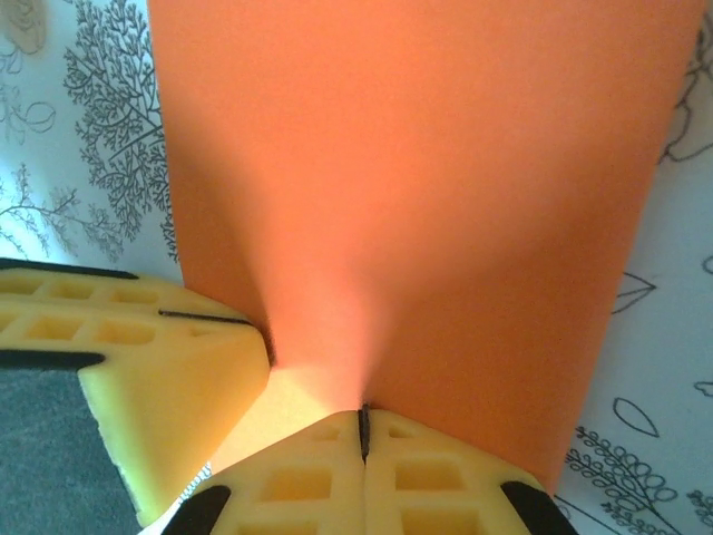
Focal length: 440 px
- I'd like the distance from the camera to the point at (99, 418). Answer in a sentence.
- The camera's distance to the point at (99, 418) comes out to 7 centimeters.
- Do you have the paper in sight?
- Yep.
